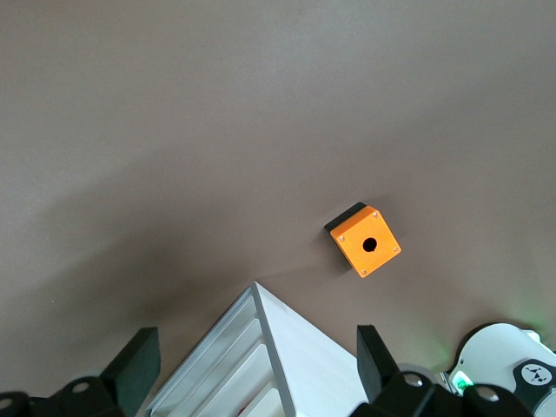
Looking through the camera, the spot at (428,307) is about 0.595m away.
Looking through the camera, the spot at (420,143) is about 0.521m away.
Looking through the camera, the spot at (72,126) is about 0.441m away.
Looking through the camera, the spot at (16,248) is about 0.465m away.
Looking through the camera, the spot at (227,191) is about 0.492m away.
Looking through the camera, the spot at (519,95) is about 0.527m away.
